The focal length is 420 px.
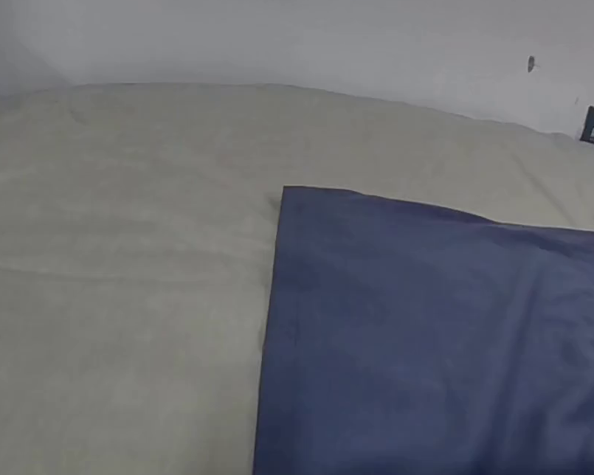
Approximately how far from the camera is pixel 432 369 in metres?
0.23

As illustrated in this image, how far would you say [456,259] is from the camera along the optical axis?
341mm

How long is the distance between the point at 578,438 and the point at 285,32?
1.00 m

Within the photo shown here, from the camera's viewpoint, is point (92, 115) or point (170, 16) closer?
point (92, 115)

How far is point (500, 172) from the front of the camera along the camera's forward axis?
1.944 feet

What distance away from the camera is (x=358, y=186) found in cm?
45.7

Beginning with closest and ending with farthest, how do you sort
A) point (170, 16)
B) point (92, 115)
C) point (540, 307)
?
point (540, 307) < point (92, 115) < point (170, 16)

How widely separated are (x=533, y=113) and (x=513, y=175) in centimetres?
58.8

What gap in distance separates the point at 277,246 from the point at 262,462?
0.595 feet

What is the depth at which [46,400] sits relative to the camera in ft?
0.64

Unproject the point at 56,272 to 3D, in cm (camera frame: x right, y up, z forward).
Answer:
(-18.3, -2.0, 28.8)

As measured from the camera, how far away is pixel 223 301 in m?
0.28

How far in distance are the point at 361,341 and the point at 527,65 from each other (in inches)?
41.29

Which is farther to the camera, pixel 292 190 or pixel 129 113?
pixel 129 113

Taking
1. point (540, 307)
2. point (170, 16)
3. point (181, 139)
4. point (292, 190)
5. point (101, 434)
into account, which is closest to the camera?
point (101, 434)

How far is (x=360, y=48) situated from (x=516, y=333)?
2.889ft

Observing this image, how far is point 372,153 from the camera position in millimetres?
564

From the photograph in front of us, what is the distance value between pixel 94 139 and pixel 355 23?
2.266 feet

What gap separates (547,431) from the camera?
0.20m

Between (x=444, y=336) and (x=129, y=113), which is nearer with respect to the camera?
(x=444, y=336)

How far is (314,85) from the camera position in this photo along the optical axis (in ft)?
3.34

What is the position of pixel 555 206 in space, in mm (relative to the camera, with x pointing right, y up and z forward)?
(348, 55, 507)

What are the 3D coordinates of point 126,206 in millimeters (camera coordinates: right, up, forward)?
(-159, 33, 376)
